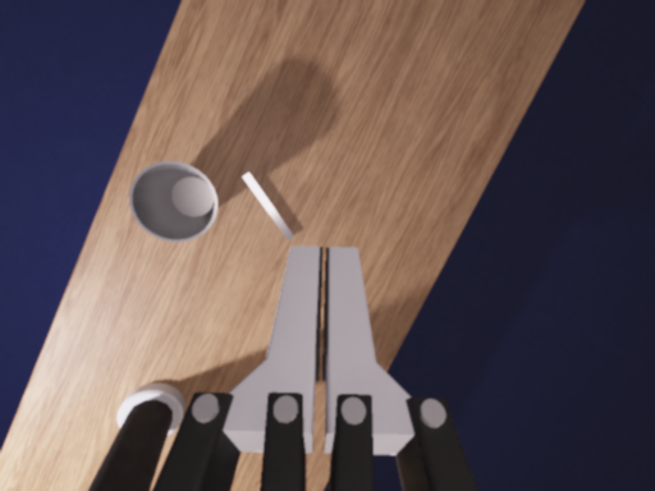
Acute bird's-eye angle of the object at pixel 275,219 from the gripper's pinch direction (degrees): 55
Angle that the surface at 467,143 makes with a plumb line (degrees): 90
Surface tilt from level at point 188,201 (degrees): 0
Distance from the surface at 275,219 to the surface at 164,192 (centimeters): 15
